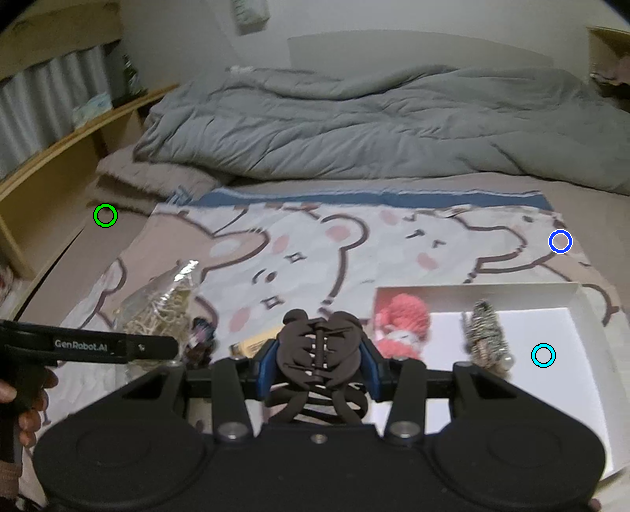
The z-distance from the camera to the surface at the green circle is 76 cm.
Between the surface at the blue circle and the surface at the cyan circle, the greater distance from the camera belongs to the surface at the blue circle.
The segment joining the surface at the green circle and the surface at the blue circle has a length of 123 cm.
